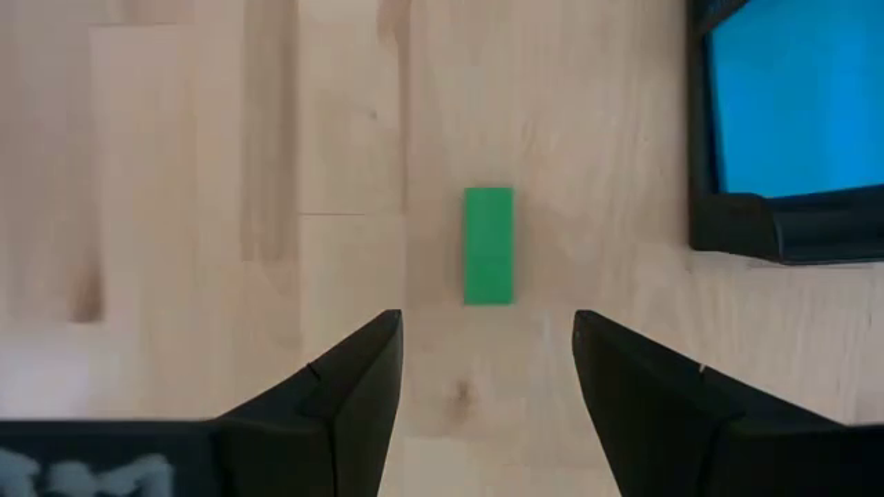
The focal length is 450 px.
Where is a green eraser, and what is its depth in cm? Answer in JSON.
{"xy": [489, 221], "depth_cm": 18.3}
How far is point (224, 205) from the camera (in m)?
0.196
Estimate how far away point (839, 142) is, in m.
0.165
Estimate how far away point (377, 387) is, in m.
0.080
